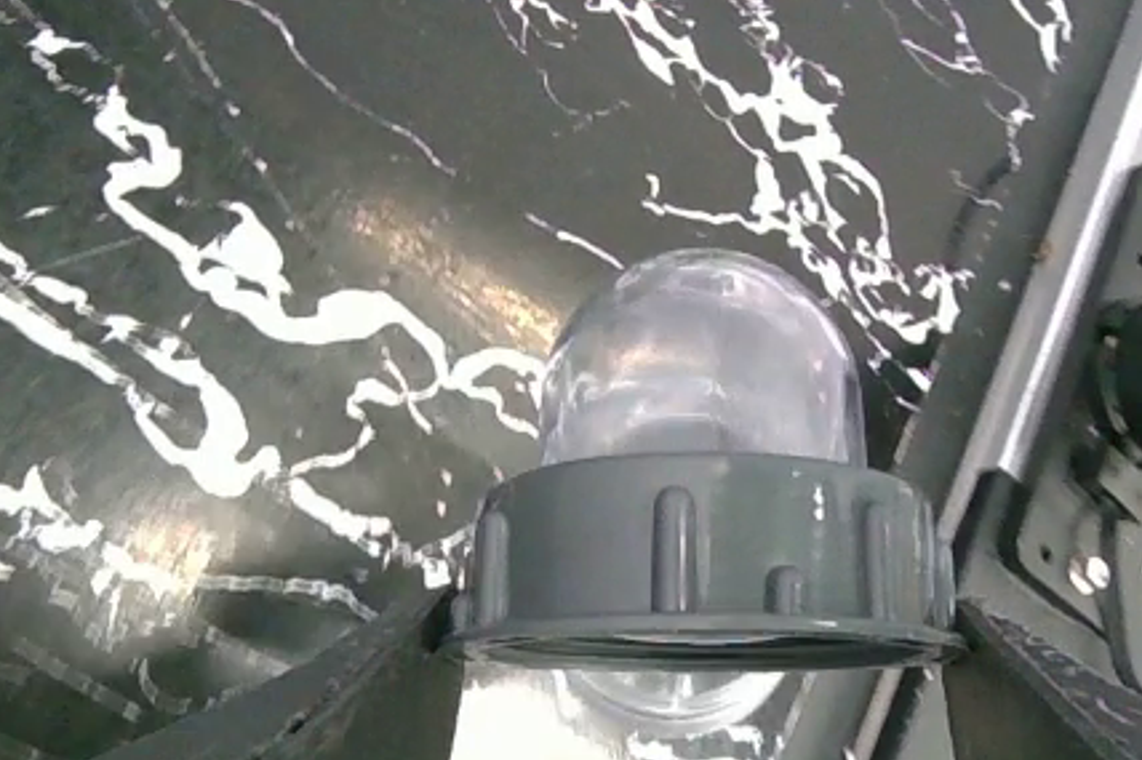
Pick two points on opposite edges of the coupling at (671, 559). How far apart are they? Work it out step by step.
Actual size: about 5.7 cm
Edge pixels: (472, 555), (947, 566)
Apparent size = sqrt((947 - 472)^2 + (566 - 555)^2) = 475 px
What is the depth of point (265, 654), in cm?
24.3
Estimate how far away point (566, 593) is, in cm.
10.9
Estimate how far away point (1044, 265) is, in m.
0.42
